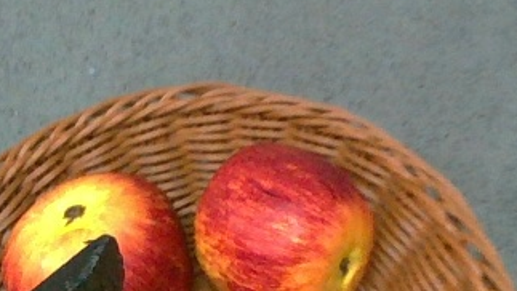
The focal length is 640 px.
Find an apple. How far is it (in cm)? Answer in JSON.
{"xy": [282, 215], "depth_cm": 24.4}
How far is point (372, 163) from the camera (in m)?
0.29
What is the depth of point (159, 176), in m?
0.31
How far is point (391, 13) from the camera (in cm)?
46.9
